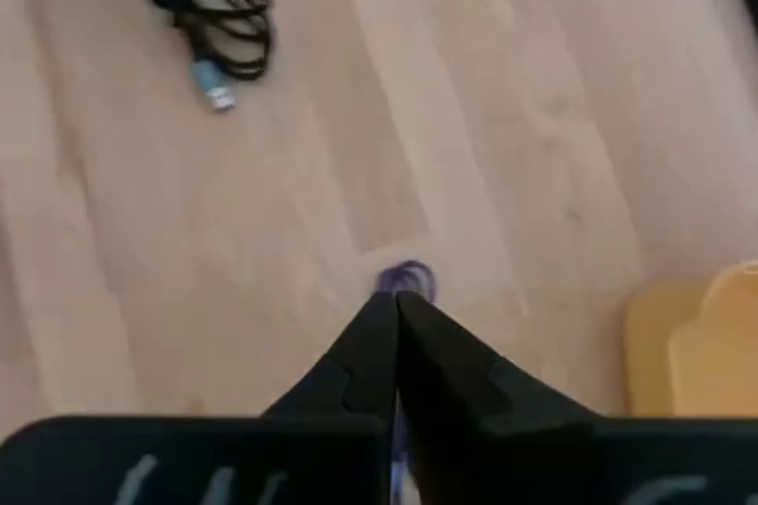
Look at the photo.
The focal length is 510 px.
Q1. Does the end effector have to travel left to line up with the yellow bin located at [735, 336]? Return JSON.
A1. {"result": false}

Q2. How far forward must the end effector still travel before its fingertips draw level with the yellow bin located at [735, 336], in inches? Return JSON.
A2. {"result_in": 7.6}

